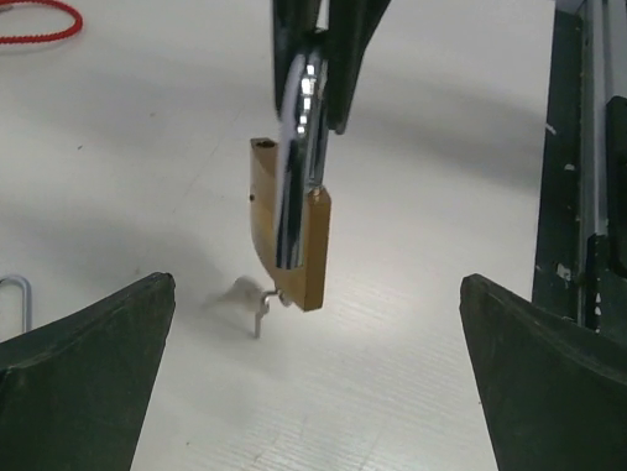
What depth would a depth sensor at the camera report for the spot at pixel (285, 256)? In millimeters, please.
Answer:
137 millimetres.
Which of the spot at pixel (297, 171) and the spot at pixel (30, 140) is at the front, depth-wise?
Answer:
The spot at pixel (297, 171).
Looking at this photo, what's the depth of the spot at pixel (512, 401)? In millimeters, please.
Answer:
109 millimetres.
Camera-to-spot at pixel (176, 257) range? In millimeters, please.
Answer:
295 millimetres.
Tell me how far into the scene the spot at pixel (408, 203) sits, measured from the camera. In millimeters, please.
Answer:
342 millimetres.
